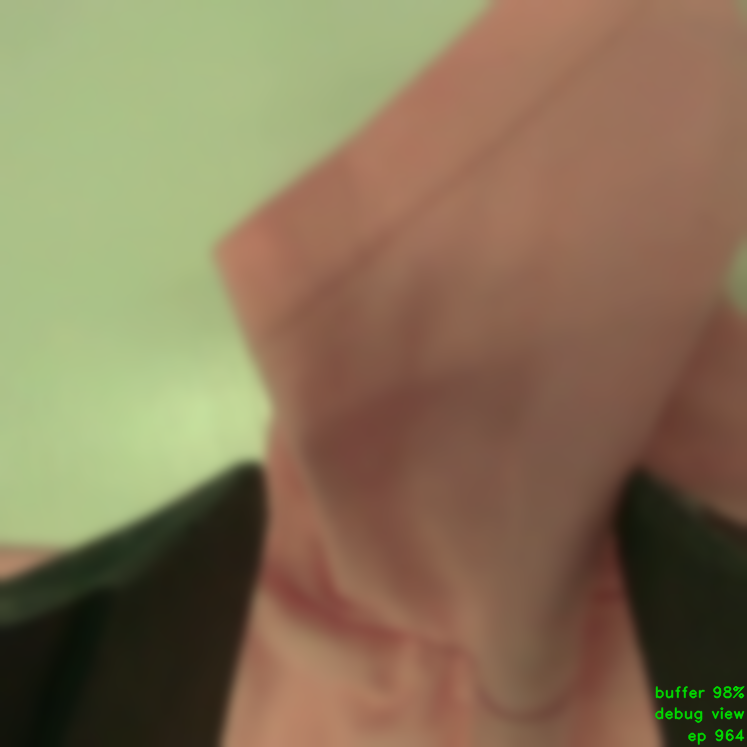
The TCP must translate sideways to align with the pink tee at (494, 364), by 1.2 centimetres right.
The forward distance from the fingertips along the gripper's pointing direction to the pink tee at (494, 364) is 2.2 centimetres.
